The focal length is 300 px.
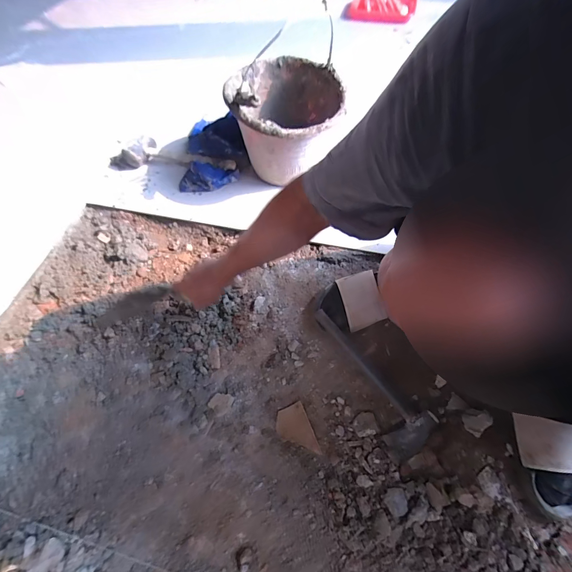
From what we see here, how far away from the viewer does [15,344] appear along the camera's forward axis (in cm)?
60.1

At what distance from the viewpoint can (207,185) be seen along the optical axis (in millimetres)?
746

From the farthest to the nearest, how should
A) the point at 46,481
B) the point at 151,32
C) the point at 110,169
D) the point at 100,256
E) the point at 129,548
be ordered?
the point at 151,32, the point at 110,169, the point at 100,256, the point at 46,481, the point at 129,548

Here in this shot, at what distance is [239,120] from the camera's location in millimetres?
604

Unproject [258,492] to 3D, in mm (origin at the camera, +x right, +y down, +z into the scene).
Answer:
(-44, 331, 473)

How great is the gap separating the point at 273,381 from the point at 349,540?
0.255 m

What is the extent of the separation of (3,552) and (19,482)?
9.1 centimetres

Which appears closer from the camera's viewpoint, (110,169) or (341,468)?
(341,468)

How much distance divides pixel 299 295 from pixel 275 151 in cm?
31.2

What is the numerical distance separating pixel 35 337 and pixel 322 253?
0.633m

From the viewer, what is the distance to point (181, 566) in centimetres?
42.7

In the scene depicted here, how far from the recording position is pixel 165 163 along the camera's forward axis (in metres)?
0.821

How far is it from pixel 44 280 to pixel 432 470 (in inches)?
33.95

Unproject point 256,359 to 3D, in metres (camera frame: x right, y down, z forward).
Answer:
(-0.058, 0.142, 0.573)

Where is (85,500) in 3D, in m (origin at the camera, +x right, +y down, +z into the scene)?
(-0.323, 0.346, 0.477)

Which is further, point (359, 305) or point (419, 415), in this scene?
point (359, 305)

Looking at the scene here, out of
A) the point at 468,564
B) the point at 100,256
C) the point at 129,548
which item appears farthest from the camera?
the point at 100,256

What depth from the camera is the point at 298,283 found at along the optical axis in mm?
648

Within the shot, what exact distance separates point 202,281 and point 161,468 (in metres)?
0.319

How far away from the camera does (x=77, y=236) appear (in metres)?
0.731

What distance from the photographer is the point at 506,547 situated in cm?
41.6

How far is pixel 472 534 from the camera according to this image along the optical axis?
414 millimetres

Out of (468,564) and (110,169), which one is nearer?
(468,564)
